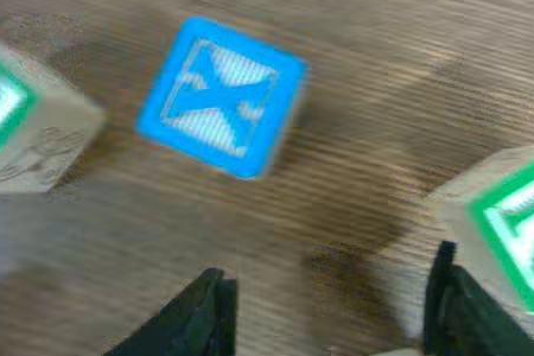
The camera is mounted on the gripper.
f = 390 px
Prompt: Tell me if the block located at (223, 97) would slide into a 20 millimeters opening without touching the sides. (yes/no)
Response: no

